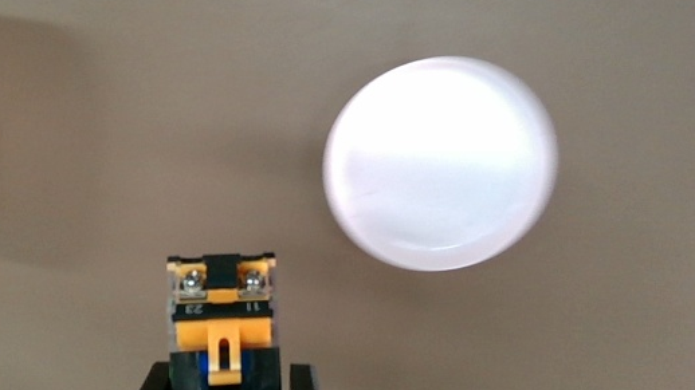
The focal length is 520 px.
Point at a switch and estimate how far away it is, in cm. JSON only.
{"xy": [222, 326], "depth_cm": 13.3}
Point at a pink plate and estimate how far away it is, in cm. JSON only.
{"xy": [440, 162], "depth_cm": 45.0}
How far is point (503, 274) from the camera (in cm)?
47.2
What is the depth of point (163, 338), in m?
0.559
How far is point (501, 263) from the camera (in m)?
0.470
